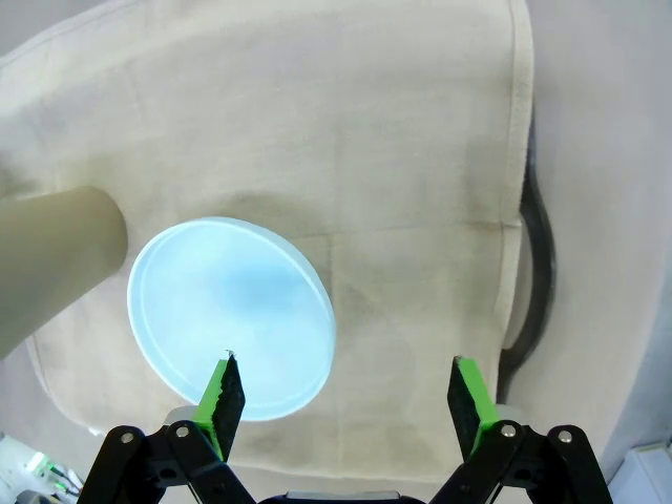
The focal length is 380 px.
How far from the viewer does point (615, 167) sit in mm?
178

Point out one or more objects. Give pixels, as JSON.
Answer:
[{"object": "blue bowl", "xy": [232, 314]}]

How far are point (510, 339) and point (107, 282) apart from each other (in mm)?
276

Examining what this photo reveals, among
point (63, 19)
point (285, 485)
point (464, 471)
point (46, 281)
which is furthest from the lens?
point (285, 485)

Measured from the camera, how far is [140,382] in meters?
0.269

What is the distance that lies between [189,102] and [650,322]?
1.102 ft

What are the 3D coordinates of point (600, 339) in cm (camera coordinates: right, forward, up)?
(18.1, 21.5, -5.5)

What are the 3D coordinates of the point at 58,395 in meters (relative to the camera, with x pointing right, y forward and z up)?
(-0.272, 0.283, -0.132)

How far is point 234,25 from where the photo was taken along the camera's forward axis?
0.170 meters

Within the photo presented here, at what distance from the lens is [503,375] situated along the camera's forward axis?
20.6 centimetres

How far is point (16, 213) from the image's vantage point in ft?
0.479

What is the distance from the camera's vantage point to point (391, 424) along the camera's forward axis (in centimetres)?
24.0

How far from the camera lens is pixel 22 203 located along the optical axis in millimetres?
158

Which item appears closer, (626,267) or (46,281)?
(46,281)

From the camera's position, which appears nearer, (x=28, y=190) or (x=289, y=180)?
(x=289, y=180)

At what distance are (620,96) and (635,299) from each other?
5.27 inches

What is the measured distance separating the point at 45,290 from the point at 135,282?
5.1 centimetres

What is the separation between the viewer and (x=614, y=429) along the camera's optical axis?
0.238 meters
